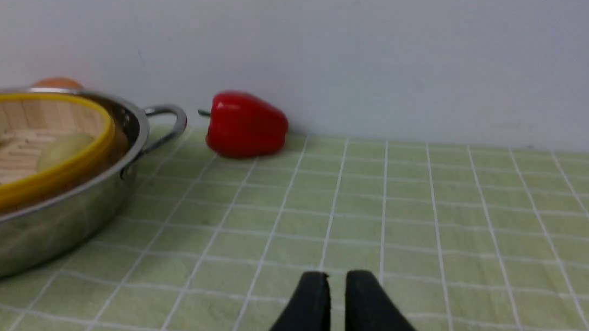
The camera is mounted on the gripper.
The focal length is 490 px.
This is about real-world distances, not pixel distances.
What's the distance between the spot at pixel (374,239) and the spot at pixel (215,252)? Tell me briefly.
Looks like 13.5 centimeters.
Is the spot at pixel (318,330) located more distant from the camera compared to the spot at pixel (374,239)?
Nope
Let me know the depth of the spot at pixel (321,329). Answer in a sentence.
Its depth is about 9.0 centimeters.
